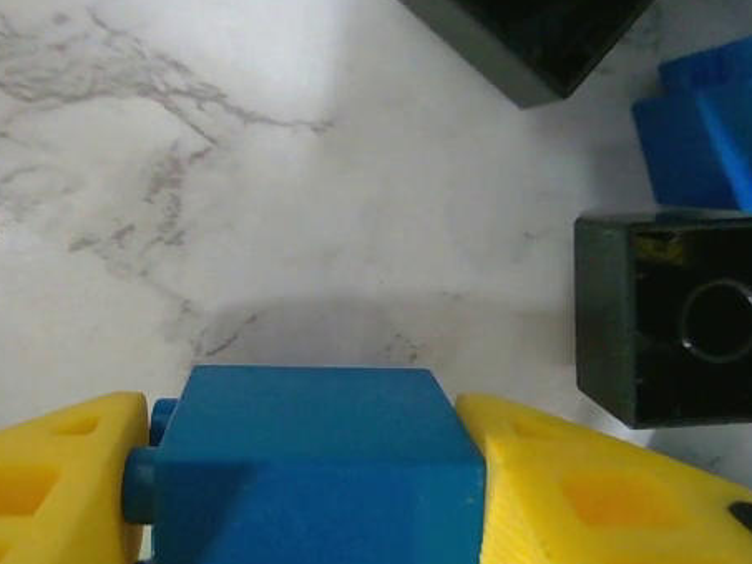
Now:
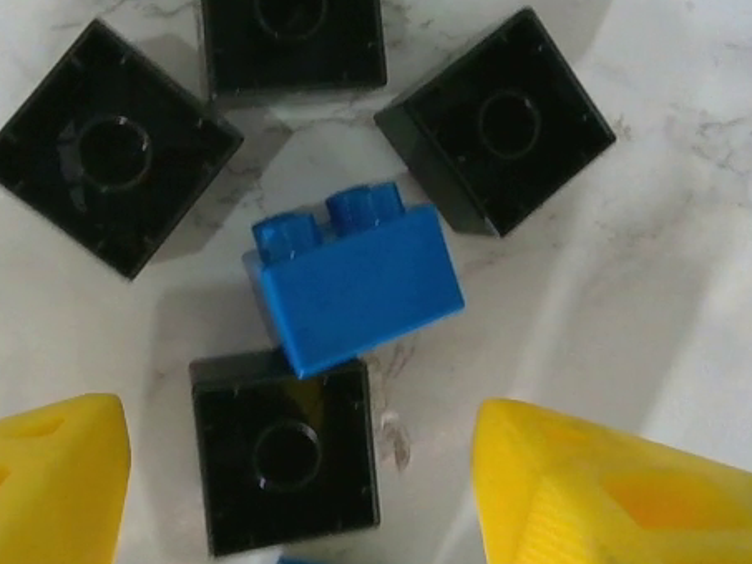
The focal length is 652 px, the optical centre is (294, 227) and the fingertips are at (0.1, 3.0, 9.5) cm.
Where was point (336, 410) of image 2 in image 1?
out of view
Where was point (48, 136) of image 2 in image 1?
out of view
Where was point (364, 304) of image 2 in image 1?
out of view
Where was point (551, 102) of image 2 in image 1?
out of view
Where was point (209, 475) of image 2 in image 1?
[636, 333]
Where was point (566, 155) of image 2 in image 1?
out of view
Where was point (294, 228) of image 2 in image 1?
out of view
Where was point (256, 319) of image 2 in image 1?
[640, 180]
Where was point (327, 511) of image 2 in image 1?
out of view
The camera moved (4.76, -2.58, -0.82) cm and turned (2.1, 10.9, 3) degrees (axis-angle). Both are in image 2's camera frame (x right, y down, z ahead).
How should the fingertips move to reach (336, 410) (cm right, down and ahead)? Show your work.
Same point in image 1: out of view, so can't triangulate
Depth by eye ≈ 11.8 cm
Right of the camera = (x - centre x) * depth / focal length = (336 - 294) * 11.8 / 652 = 0.8 cm
Down from the camera = (y - centre y) * depth / focal length = (410 - 227) * 11.8 / 652 = 3.3 cm
Offset = (right, down, depth) - fingertips = (0.8, 3.3, 11.8) - (0.1, 3.0, 9.5) = (0.7, 0.3, 2.3) cm
Between the fingers? no
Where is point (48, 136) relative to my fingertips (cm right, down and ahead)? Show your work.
Same point in image 1: out of view, so can't triangulate
Depth by eye ≈ 10.6 cm
Right of the camera = (x - centre x) * depth / focal length = (48 - 294) * 10.6 / 652 = -4.0 cm
Down from the camera = (y - centre y) * depth / focal length = (136 - 227) * 10.6 / 652 = -1.5 cm
Offset = (right, down, depth) - fingertips = (-4.0, -1.5, 10.6) - (0.1, 3.0, 9.5) = (-4.1, -4.5, 1.1) cm
Between the fingers? no
